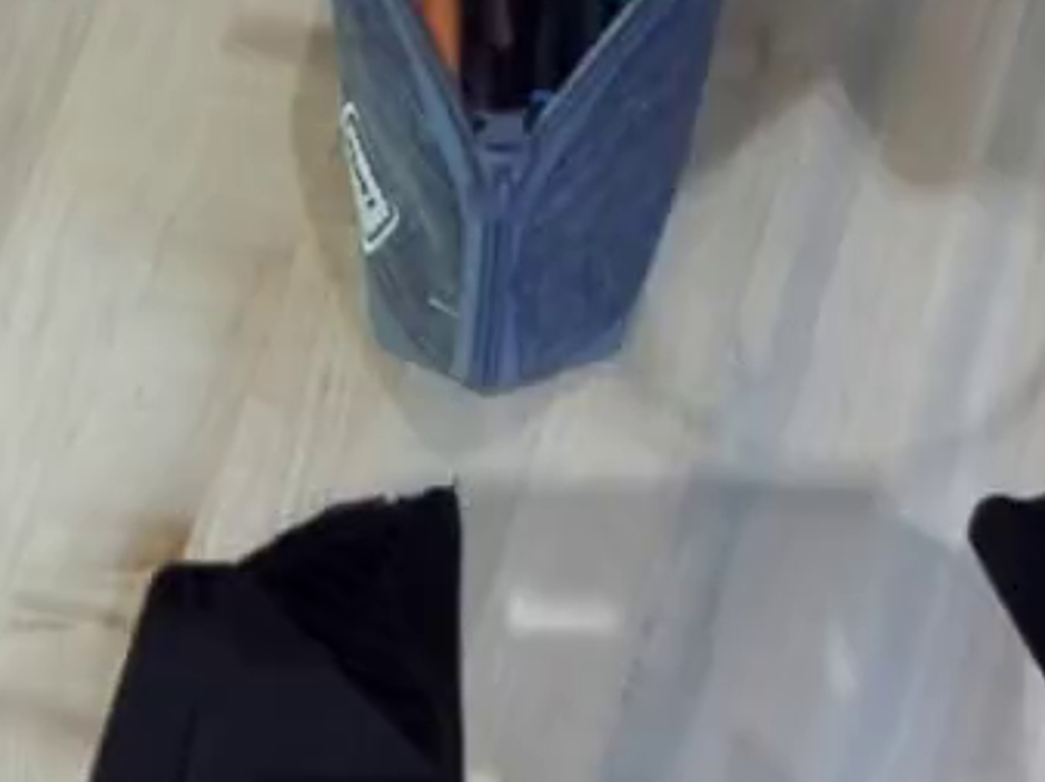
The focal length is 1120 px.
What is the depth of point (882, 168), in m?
0.34
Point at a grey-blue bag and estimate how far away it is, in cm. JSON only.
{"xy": [511, 217], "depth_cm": 26.6}
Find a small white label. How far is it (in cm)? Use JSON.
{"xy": [372, 205], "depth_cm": 30.8}
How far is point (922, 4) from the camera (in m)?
0.35
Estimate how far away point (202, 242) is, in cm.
35.5
